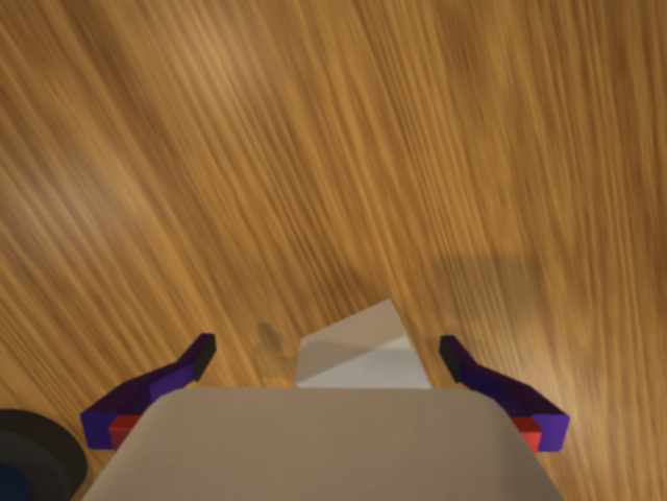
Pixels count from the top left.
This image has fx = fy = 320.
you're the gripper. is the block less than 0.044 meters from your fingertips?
Yes
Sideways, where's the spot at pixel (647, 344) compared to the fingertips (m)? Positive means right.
0.22
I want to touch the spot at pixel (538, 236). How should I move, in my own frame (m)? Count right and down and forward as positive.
0.13, -0.04, 0.05
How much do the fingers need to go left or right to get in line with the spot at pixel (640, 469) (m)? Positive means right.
0.24
